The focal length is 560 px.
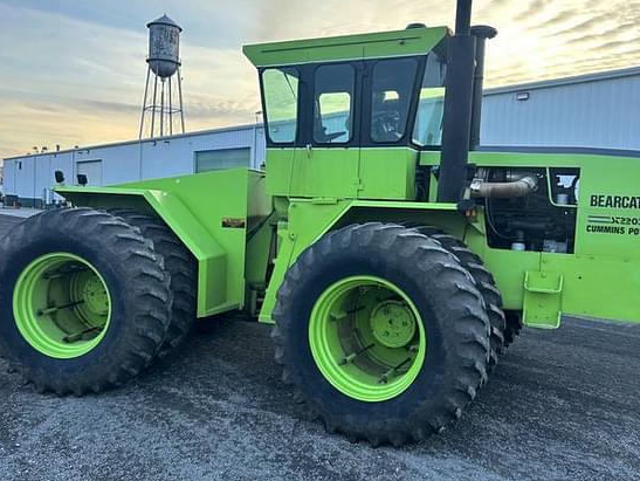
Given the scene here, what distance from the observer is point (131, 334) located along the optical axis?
4.45 metres

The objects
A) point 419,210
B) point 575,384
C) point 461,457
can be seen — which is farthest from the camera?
point 575,384

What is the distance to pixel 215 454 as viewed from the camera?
3.62 meters

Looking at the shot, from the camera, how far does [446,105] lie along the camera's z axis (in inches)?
165

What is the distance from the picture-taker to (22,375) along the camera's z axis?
4704 mm

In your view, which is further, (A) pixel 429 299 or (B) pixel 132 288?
(B) pixel 132 288

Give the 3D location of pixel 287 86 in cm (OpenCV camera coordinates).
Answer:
(-29, -137, 497)

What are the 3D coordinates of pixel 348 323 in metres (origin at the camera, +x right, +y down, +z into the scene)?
(0.22, 0.66, 4.48)

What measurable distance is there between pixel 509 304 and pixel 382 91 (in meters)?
1.98

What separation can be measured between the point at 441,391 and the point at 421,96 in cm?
236

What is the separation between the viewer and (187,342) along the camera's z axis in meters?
6.16

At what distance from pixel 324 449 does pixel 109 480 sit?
1320 millimetres

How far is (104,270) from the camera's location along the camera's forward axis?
179 inches

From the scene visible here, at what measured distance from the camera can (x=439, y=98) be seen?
480cm

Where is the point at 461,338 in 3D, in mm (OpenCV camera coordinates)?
(901, 625, 3566)

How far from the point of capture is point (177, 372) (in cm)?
520

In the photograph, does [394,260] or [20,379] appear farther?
[20,379]

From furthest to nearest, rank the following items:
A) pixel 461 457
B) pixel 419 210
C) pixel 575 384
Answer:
pixel 575 384 > pixel 419 210 > pixel 461 457

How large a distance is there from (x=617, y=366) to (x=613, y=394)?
1102 millimetres

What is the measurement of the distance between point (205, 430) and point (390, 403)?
131cm

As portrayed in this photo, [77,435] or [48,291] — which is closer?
[77,435]

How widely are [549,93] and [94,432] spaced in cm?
1566

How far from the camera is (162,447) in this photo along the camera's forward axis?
3717 mm
